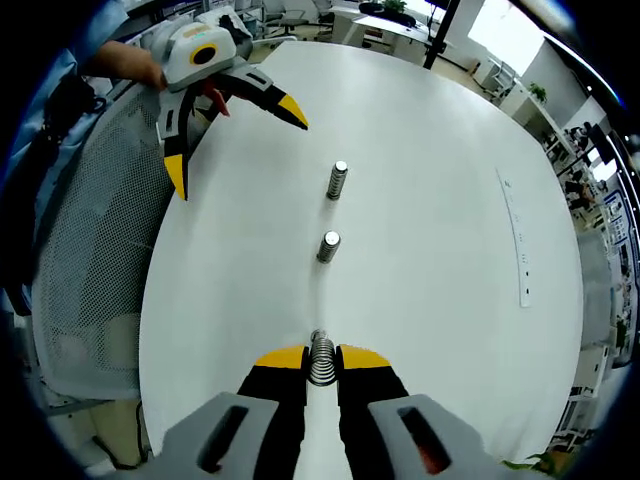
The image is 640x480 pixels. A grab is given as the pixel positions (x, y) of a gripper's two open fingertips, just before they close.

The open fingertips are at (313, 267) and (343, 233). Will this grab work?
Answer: Yes

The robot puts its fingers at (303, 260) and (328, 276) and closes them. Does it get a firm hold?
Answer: No

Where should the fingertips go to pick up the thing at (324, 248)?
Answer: [[311, 241], [345, 257]]

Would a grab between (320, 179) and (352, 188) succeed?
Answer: Yes

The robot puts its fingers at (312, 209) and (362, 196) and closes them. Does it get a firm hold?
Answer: No

